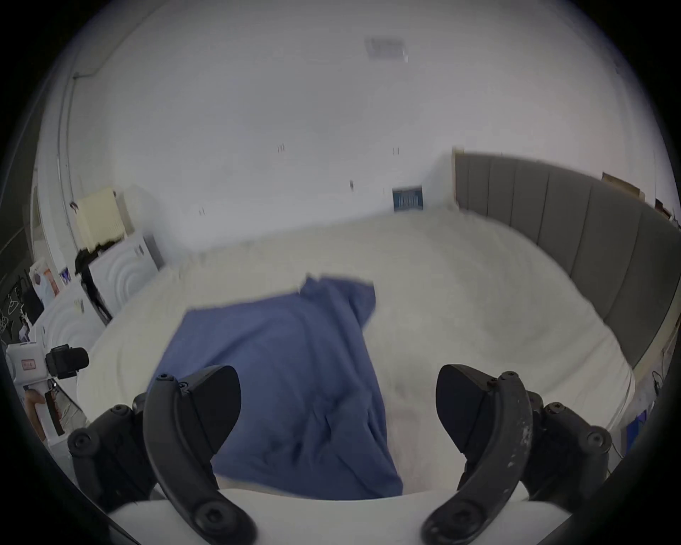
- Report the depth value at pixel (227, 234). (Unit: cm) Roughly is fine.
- 117 centimetres
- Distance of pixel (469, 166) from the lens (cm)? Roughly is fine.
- 73 centimetres
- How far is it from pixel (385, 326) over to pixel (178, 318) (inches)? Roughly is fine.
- 26 inches
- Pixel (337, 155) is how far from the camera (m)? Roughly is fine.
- 0.95 metres
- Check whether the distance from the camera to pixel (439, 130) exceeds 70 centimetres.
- yes
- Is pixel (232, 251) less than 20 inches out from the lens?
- no
